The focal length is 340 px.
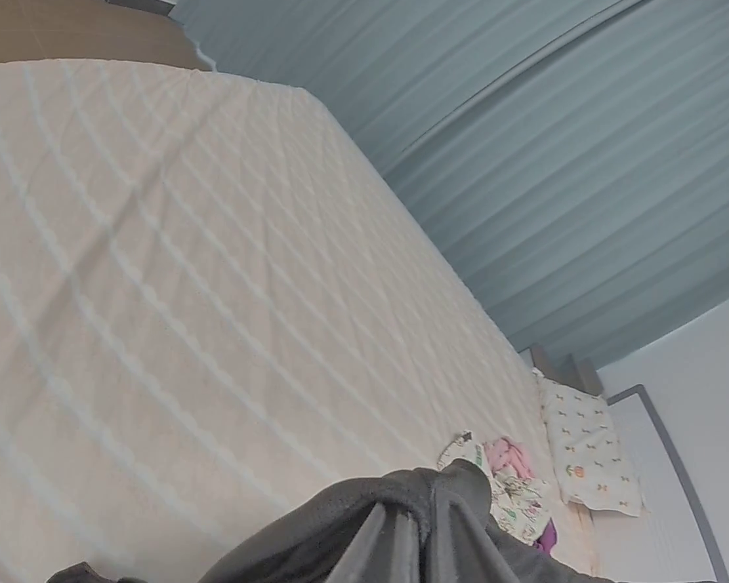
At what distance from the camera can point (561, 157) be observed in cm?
136.4

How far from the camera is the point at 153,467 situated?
0.29 meters

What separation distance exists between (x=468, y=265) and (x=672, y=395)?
122.5 cm

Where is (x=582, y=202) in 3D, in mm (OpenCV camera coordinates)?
(1020, -449, 1402)

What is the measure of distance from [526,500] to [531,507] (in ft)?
0.06

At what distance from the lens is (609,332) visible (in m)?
1.60

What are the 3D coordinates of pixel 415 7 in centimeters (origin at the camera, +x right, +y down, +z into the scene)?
(18.5, -132.0, 131.6)

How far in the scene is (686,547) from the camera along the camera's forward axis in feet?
2.04

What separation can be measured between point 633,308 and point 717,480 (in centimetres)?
101.7

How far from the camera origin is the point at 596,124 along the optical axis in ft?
4.10

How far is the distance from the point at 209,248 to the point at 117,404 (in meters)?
0.27

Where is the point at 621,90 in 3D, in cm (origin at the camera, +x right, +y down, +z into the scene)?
(111.0, -95.1, 115.1)

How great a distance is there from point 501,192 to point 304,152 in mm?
1002

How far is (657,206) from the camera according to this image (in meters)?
1.27

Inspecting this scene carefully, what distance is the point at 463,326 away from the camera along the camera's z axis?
113.6cm

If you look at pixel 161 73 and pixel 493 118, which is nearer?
pixel 161 73

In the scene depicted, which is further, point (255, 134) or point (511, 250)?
point (511, 250)

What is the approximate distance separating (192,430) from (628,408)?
1778mm

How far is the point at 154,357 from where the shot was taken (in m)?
0.36

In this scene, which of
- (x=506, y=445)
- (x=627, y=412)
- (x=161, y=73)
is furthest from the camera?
(x=627, y=412)

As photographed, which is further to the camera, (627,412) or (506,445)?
(627,412)

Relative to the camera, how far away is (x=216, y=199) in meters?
0.58

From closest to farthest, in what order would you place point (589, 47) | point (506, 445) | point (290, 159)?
point (506, 445), point (290, 159), point (589, 47)
